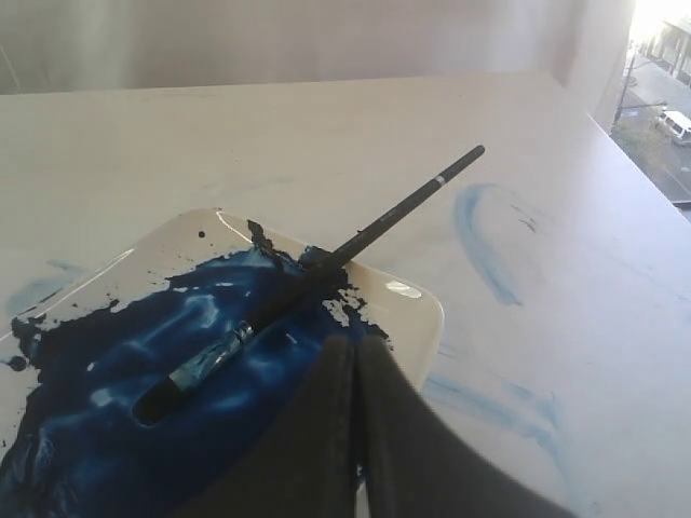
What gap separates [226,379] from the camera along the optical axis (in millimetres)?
311

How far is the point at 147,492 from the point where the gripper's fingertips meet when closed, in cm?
19.3

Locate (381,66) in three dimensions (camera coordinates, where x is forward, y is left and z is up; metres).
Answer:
(0.768, -0.053, 0.244)

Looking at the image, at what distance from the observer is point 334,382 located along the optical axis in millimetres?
95

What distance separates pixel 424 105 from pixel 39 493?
53.2 centimetres

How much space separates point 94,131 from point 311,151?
259mm

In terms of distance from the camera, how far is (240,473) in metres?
0.07

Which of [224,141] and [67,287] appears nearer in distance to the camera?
[67,287]

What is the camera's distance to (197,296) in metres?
0.37

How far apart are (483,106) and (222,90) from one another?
0.34 metres

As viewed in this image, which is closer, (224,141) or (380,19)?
(224,141)

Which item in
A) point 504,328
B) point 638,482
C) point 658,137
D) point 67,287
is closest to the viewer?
point 638,482

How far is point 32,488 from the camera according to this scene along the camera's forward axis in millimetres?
264

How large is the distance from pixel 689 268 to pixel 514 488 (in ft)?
1.27

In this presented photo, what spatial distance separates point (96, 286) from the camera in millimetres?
373

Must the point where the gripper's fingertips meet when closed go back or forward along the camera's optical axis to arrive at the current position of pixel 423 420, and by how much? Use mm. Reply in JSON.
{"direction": "back", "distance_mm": 38}

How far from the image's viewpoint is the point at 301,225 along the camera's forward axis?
441mm

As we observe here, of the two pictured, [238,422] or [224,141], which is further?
[224,141]

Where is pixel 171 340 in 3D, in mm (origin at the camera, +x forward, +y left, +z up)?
(337, 109, -66)

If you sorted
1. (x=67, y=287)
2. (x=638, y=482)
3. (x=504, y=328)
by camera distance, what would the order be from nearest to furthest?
(x=638, y=482)
(x=504, y=328)
(x=67, y=287)

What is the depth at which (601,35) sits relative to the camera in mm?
748

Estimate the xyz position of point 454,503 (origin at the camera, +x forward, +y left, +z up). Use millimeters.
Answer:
(60, -12, -30)

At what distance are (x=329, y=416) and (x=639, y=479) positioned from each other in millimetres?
239

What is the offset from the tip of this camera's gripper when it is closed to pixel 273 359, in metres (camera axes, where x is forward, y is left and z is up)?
(0.200, 0.044, -0.041)

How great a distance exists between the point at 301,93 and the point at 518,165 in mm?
307

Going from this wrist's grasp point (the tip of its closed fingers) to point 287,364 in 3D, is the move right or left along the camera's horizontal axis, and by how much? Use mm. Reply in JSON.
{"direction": "left", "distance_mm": 35}

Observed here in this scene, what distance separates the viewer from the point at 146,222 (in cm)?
45.3
